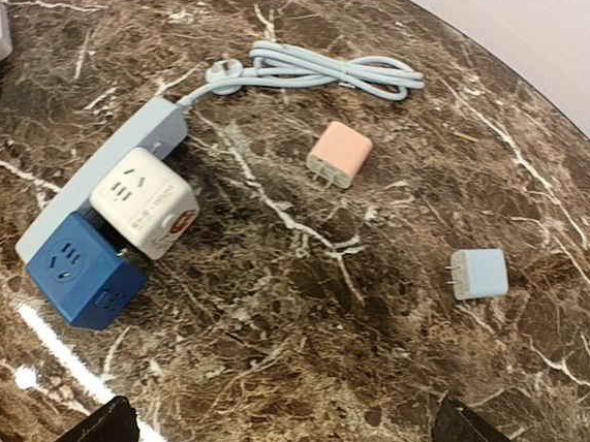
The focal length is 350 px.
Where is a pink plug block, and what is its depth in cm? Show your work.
Pixel: (340, 152)
Opposite edges: (324, 178), (353, 129)
Apparent size = sqrt((353 - 324)^2 + (178 - 129)^2) = 57 px
Real size: about 5.0 cm
Depth = focal length * real size / apparent size = 350 * 5.0 / 57 = 30.7 cm
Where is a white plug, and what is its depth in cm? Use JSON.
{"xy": [143, 196], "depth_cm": 22.9}
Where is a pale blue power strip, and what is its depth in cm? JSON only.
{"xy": [156, 128], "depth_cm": 26.0}
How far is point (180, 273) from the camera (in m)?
0.273
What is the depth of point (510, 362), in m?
0.271
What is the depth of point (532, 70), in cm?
37.8
